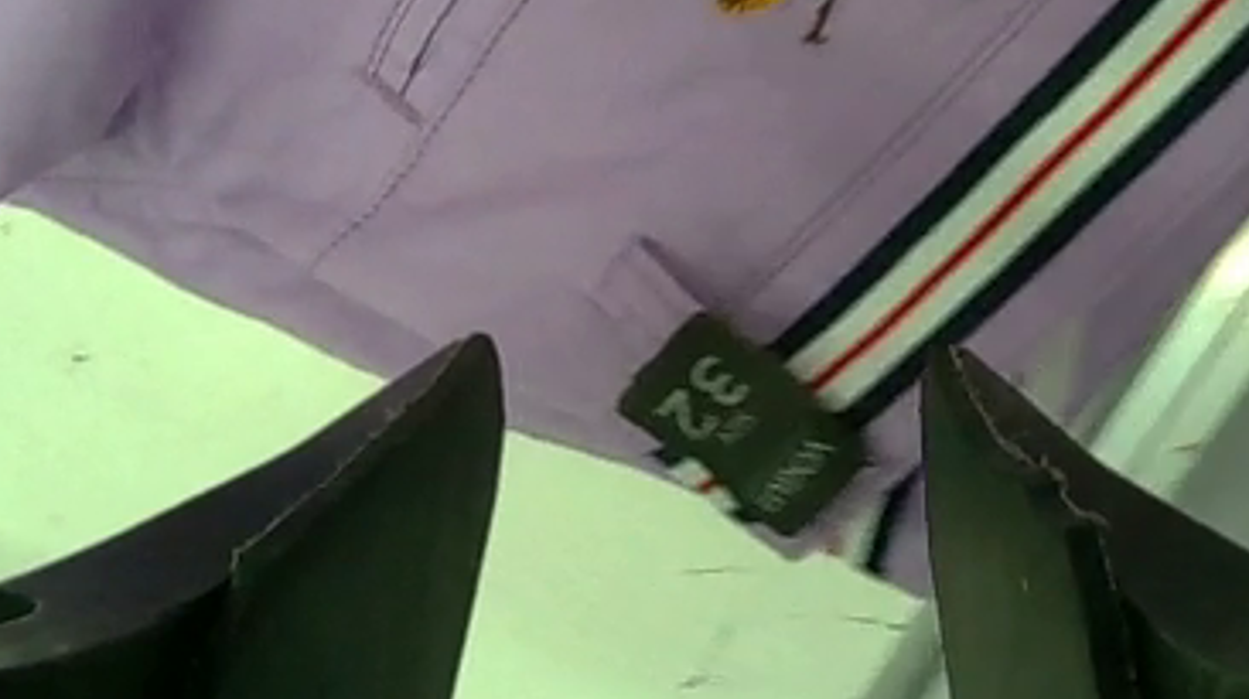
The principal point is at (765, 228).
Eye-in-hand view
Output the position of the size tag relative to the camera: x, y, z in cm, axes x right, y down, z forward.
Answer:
(-0.4, 3.0, 20.4)
